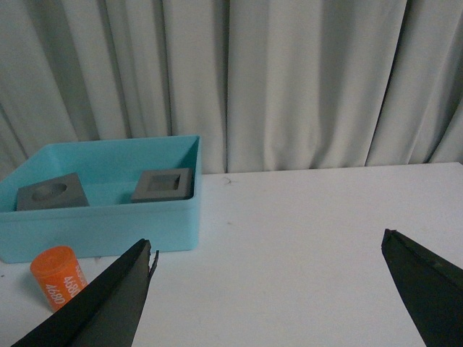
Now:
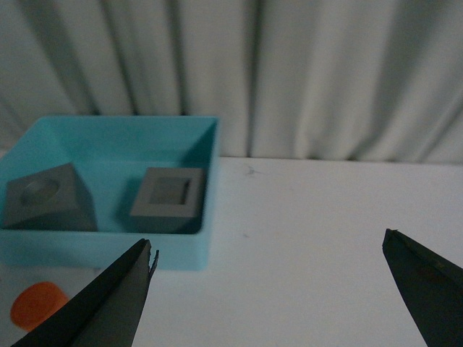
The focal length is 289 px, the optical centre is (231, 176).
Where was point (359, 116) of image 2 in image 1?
[311, 128]
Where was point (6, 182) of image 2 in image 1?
[17, 190]
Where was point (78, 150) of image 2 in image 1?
[77, 174]
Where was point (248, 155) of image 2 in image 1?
[226, 171]
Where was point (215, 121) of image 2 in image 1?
[197, 137]
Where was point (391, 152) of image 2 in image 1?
[342, 158]
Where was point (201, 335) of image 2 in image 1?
[197, 295]
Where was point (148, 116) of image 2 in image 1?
[141, 138]
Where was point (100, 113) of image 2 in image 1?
[99, 138]
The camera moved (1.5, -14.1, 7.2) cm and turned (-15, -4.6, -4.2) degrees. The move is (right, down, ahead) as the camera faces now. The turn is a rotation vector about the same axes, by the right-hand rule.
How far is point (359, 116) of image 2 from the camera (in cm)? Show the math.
In image 1: (311, 128)
Lens distortion: small
Without the rotation = (311, 128) rotated by (15, 4.6, 4.2) degrees = (351, 50)
Parallax in y = 50 − 116 = -66 px
Pixels from centre = 50 − 176 = -126 px
Depth = (focal length × move down − pixels from centre × move ahead) / parallax = (289 × (-14.1) − (-126) × 7.2) / (-66) = (-4074.9 − (-907.2)) / (-66) = -3167.7 / (-66) = 48.0 cm
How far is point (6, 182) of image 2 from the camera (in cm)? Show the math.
In image 1: (17, 190)
Lens distortion: small
Without the rotation = (17, 190) rotated by (15, 4.6, 4.2) degrees = (48, 100)
Parallax in y = 100 − 182 = -82 px
Pixels from centre = 100 − 176 = -76 px
Depth = (focal length × move down − pixels from centre × move ahead) / parallax = (289 × (-14.1) − (-76) × 7.2) / (-82) = (-4074.9 − (-547.2)) / (-82) = -3527.7 / (-82) = 43.0 cm
